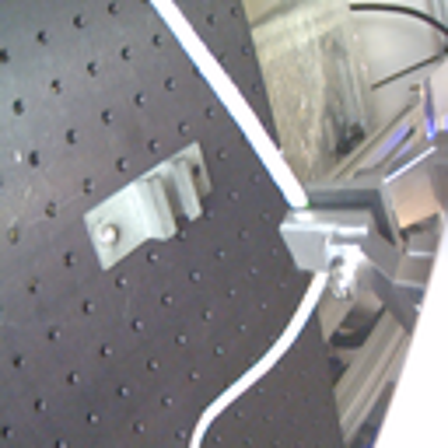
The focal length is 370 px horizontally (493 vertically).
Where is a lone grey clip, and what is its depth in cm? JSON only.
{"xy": [148, 208], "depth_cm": 22.0}
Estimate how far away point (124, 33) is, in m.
0.22
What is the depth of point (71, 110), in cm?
20.3
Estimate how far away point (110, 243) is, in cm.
21.4
